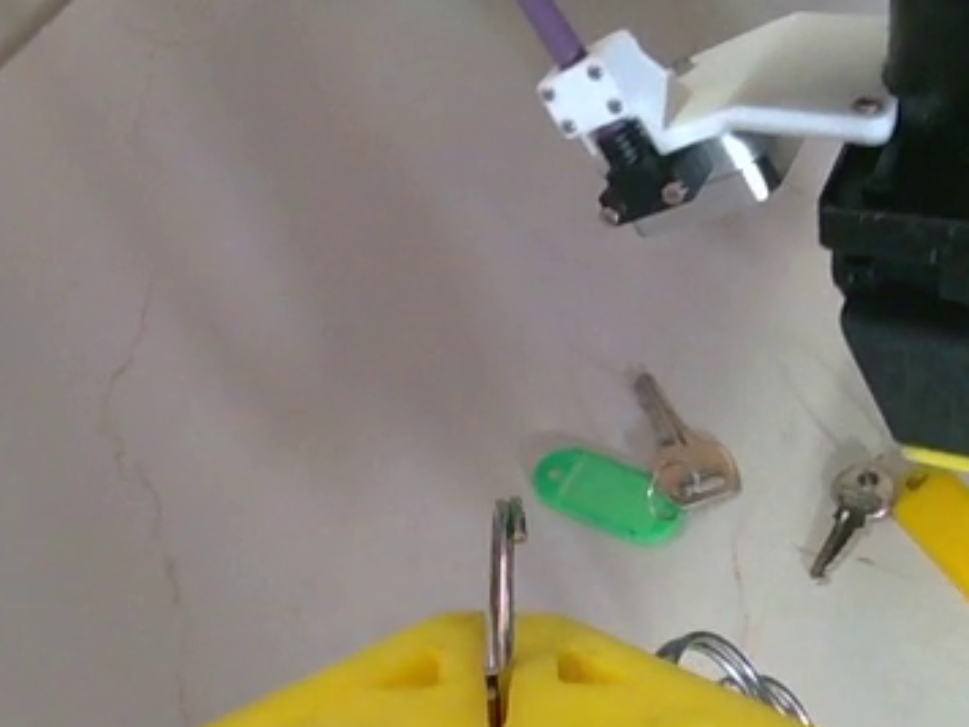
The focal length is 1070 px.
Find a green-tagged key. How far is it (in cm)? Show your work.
Location: (602, 494)
Opposite edges: (540, 466), (683, 527)
Apparent size = √((683 − 540)² + (527 − 466)²) = 155 px
Physical size ≈ 4.8 cm
Depth = focal length × physical size ÷ apparent size = 1070 × 4.8 ÷ 155 = 33.1 cm
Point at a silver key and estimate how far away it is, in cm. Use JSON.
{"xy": [861, 494], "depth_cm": 30.2}
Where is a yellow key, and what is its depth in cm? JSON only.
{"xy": [954, 524], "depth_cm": 28.8}
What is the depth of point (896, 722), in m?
0.261
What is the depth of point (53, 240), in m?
0.484
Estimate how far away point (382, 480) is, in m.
0.349
